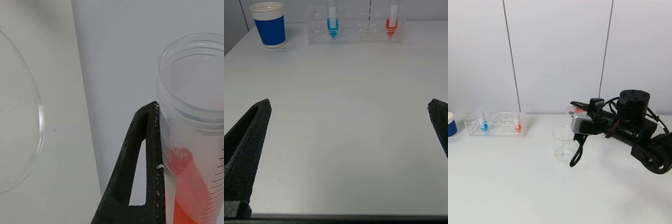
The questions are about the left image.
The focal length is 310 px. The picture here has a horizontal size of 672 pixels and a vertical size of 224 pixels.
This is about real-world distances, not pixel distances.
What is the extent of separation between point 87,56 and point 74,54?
0.020 metres

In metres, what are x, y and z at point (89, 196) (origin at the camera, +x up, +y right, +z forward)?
(-0.102, -0.025, 0.383)

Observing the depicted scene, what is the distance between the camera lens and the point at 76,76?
1.374ft

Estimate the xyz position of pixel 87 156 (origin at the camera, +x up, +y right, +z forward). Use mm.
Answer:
(-55, -29, 400)

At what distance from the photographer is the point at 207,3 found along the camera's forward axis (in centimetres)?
36.9

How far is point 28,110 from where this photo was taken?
323 mm

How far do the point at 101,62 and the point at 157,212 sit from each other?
38.0cm

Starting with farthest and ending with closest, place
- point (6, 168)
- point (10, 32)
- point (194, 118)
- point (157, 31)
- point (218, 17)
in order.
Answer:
1. point (157, 31)
2. point (218, 17)
3. point (10, 32)
4. point (6, 168)
5. point (194, 118)

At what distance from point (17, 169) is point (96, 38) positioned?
222 mm

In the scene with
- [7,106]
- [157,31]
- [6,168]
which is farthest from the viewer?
[157,31]

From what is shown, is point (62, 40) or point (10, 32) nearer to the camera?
point (10, 32)

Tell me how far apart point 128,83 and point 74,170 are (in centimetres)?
13.1

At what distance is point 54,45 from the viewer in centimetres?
39.1

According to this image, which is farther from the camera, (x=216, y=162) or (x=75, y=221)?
(x=75, y=221)

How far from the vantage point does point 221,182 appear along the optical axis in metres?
0.088

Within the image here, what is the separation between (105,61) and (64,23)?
70 millimetres

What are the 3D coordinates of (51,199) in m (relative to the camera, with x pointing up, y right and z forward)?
(-0.088, -0.058, 0.323)

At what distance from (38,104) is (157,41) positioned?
16.7 cm

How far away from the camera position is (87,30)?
1.455 ft

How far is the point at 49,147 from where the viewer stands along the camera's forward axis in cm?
33.9

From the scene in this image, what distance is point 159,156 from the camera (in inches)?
3.14

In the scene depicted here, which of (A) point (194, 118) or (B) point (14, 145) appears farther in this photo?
(B) point (14, 145)

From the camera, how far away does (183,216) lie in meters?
0.102
